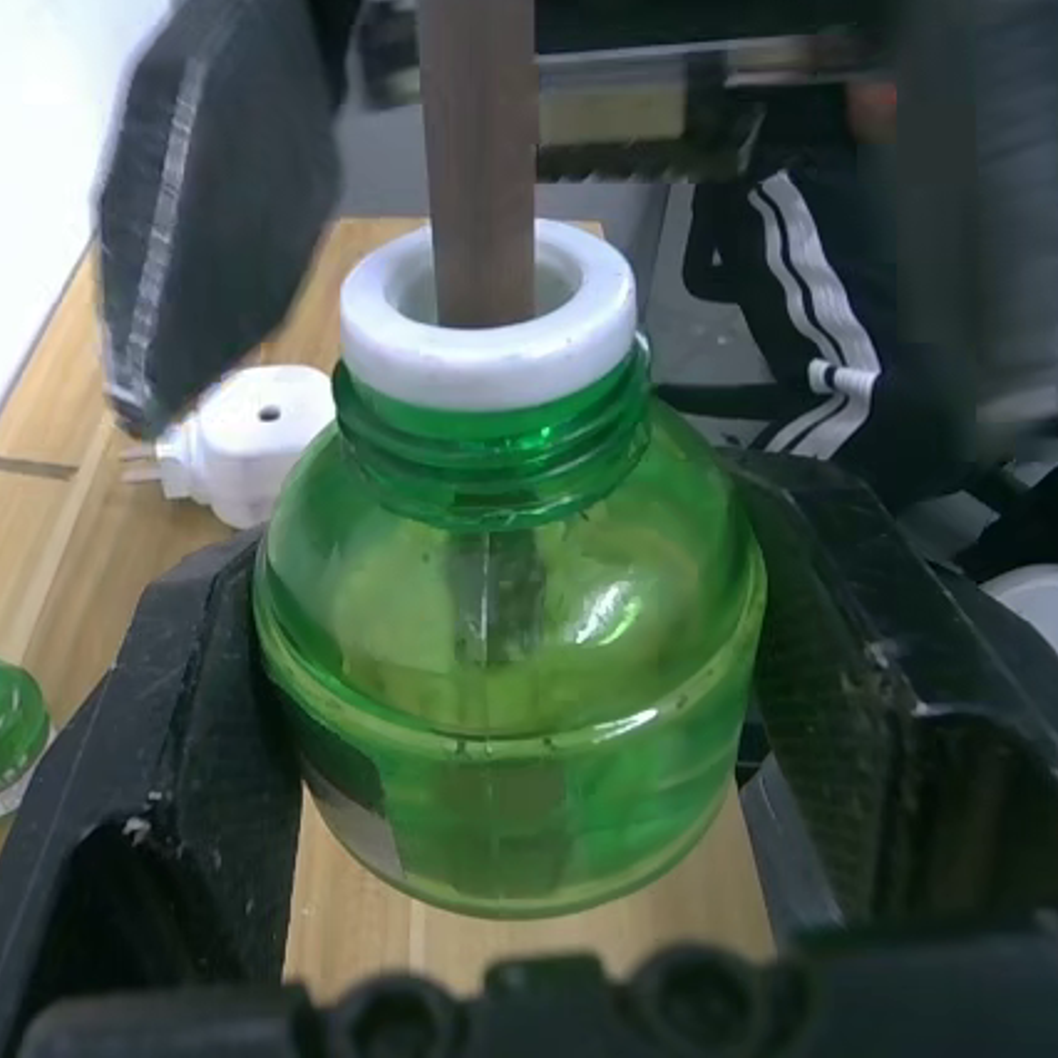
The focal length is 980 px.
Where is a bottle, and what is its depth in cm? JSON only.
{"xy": [510, 584], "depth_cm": 7.0}
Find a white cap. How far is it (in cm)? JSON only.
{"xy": [527, 363], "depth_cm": 6.5}
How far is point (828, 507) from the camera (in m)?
0.08
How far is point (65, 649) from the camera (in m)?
0.31
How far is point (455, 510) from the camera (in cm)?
7.0
